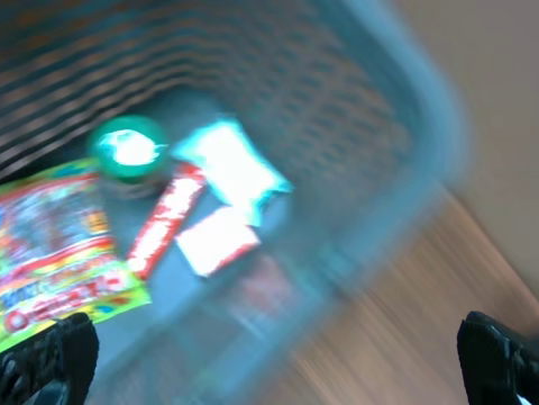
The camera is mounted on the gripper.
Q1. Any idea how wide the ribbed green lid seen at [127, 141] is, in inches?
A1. 2.6 inches

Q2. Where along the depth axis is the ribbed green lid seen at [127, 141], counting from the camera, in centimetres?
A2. 34.6 centimetres

